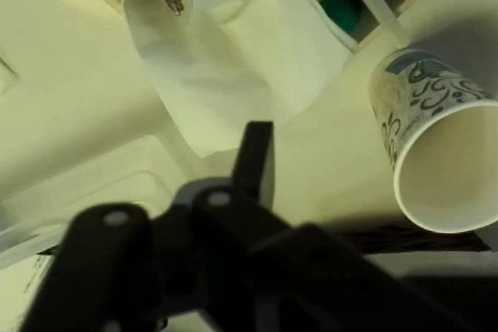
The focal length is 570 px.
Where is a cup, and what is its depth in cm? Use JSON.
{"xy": [460, 140], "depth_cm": 39.8}
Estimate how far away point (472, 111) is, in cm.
39.5
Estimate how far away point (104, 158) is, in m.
0.409
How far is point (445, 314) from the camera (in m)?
0.076
